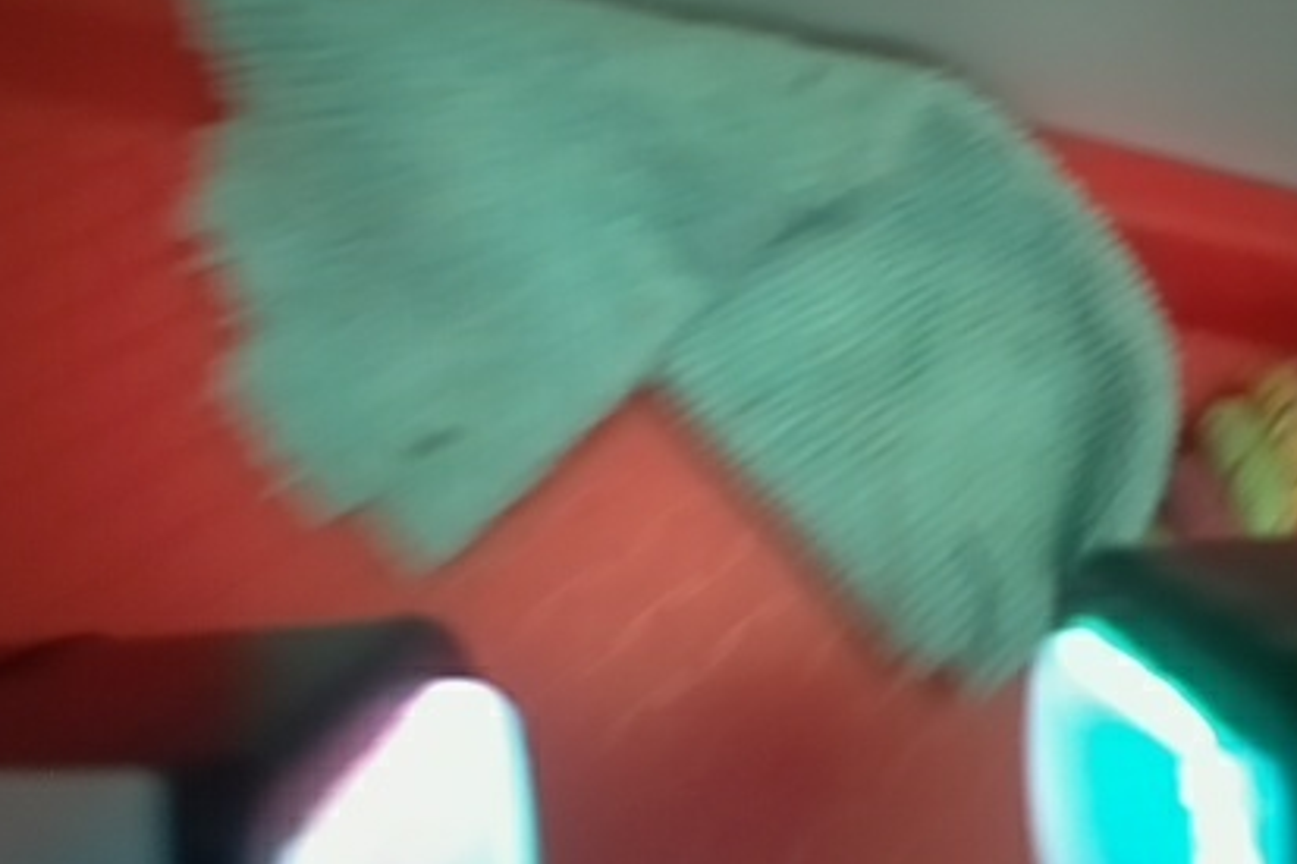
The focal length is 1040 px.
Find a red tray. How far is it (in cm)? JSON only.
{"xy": [783, 831], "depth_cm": 11.3}
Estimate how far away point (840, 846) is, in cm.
11.4
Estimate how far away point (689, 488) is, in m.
0.121
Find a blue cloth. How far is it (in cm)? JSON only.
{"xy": [497, 205], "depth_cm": 12.1}
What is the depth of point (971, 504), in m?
0.124
